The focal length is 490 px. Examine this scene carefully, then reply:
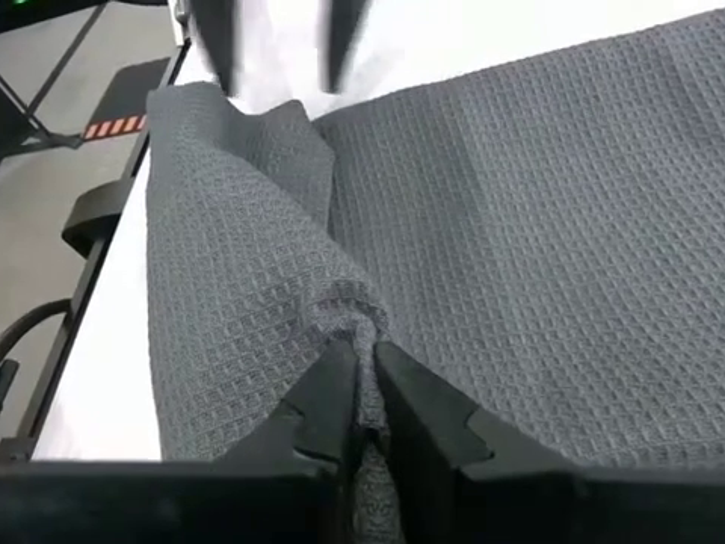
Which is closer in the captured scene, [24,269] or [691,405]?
[691,405]

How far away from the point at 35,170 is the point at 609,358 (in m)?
2.05

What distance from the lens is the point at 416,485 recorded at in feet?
0.25

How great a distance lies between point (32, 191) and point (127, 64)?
2.312ft

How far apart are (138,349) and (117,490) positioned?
6.34 inches

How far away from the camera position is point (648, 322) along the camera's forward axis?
0.488ft

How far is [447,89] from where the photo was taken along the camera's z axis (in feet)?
0.73

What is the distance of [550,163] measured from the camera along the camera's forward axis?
19.3cm

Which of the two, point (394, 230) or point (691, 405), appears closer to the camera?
point (691, 405)

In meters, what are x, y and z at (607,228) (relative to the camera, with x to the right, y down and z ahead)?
(0.081, -0.014, 0.169)

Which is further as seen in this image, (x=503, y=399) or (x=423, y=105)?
(x=423, y=105)

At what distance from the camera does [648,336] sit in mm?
147

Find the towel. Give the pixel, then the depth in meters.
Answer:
(355, 315), 0.114 meters

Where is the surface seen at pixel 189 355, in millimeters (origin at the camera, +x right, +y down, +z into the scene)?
(-41, 20, 112)

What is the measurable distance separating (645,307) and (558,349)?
0.100 feet

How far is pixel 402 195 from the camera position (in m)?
0.20

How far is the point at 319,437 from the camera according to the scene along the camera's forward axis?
0.204 ft

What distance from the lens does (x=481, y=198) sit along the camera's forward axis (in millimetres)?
187
